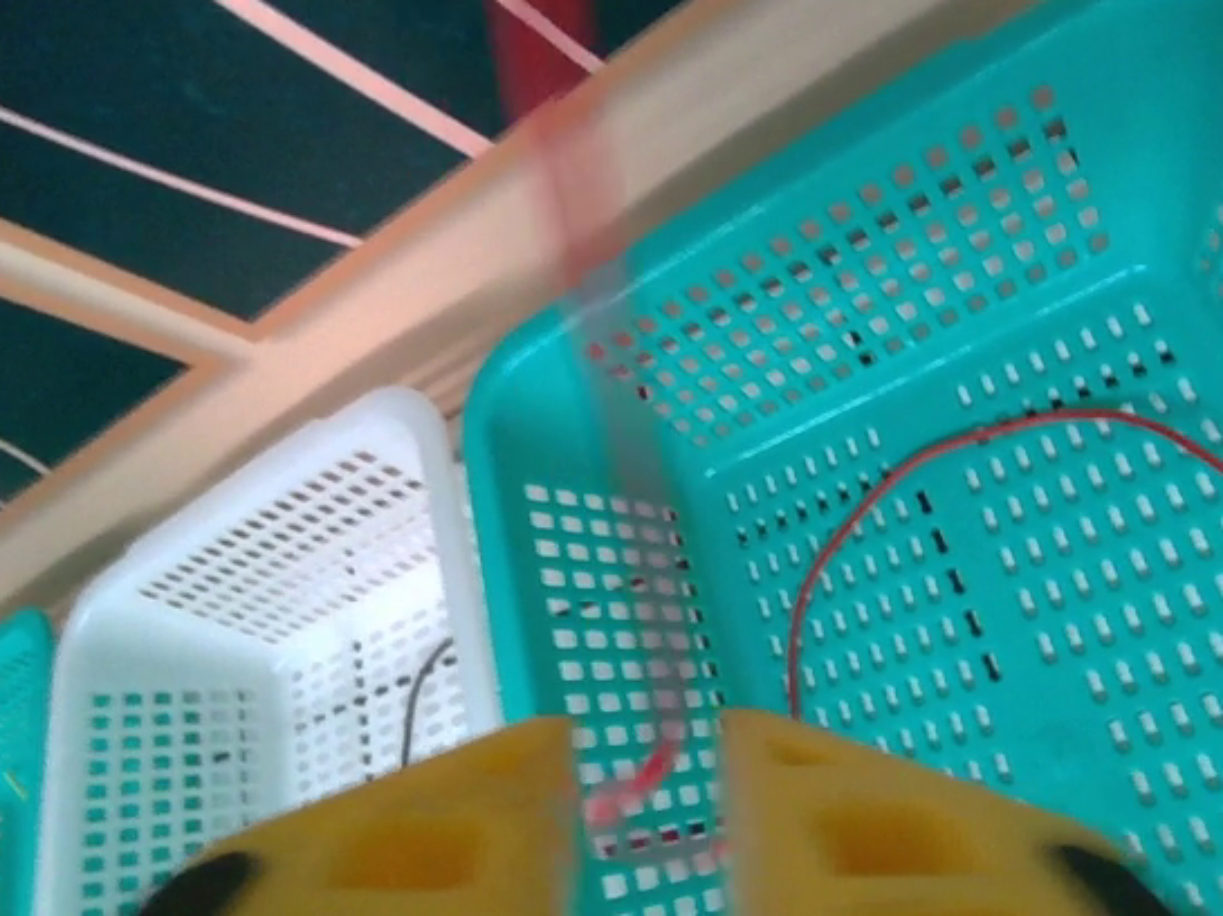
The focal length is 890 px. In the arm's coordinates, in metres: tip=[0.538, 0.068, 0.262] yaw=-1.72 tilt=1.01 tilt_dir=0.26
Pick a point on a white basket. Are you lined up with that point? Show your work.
White basket: pixel (238, 663)
Spot straight below the gripper: (1050, 798)
Gap right in the image ≈ -0.384 m
Gap up in the image ≈ 0.076 m
Image right, in the arm's axes = (cos(yaw), sin(yaw)) = (cos(-1.72), sin(-1.72)) = (-0.149, -0.989)
Image up, in the arm's axes = (-sin(yaw), cos(yaw)) = (0.989, -0.149)
Move = gap right × image right + gap up × image up = -0.384 × (-0.149, -0.989) + 0.076 × (0.989, -0.149) = (0.132, 0.368) m
Goal = tip + move = (0.538, 0.068) + (0.132, 0.368) = (0.670, 0.436) m
Length of the move = √(0.132² + 0.368²) = 0.391 m
Lined up (within 0.02 m)? 0.391 ≥ 0.02, so no
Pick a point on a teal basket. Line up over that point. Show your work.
Teal basket: pixel (1082, 214)
Spot straight below the gripper: (1050, 798)
Gap right in the image ≈ 0.051 m
Gap up in the image ≈ 0.171 m
Image right, in the arm's axes = (cos(yaw), sin(yaw)) = (cos(-1.72), sin(-1.72)) = (-0.149, -0.989)
Image up, in the arm's axes = (-sin(yaw), cos(yaw)) = (0.989, -0.149)
Move = gap right × image right + gap up × image up = 0.051 × (-0.149, -0.989) + 0.171 × (0.989, -0.149) = (0.162, -0.076) m
Goal = tip + move = (0.538, 0.068) + (0.162, -0.076) = (0.700, -0.008) m
Length of the move = √(0.162² + (-0.076)²) = 0.179 m
Lined up to begin with (within 0.02 m)? 0.179 ≥ 0.02, so no
